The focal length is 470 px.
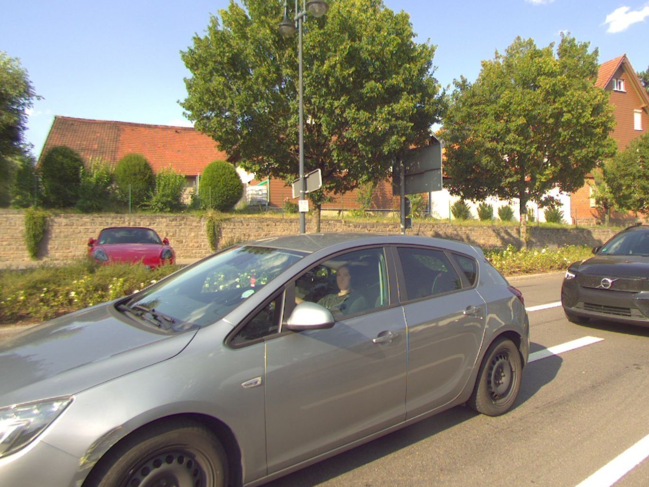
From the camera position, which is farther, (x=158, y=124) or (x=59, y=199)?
(x=158, y=124)

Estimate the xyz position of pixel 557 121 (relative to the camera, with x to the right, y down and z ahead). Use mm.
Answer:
(8668, -4378, 16714)

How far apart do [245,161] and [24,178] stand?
12.3m

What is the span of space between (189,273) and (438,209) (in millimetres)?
27401

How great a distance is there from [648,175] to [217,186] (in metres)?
21.5

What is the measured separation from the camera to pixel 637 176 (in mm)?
22393

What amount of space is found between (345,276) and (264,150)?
10.6 metres

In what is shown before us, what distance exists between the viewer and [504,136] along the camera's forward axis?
16061 mm

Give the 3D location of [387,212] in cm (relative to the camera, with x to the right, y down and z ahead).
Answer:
(389, -184, 2849)

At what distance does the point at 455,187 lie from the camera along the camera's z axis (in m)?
20.6

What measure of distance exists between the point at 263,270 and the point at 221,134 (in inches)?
425

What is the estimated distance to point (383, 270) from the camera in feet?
11.1

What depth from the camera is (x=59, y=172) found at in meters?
20.8

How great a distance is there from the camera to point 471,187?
19.0 meters

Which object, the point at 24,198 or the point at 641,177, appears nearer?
the point at 24,198

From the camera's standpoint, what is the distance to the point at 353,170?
13.9 metres

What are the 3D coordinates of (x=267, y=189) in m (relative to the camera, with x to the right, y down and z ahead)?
(-3.11, -2.86, 26.43)

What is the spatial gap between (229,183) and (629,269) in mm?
19020

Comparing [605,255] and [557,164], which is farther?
[557,164]

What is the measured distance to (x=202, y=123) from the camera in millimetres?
13234

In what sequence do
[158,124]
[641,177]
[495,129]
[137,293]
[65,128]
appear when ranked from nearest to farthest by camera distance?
1. [137,293]
2. [495,129]
3. [641,177]
4. [65,128]
5. [158,124]

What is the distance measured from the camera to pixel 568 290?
6.94m

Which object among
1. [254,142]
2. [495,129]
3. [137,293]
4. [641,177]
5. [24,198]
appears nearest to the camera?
[137,293]
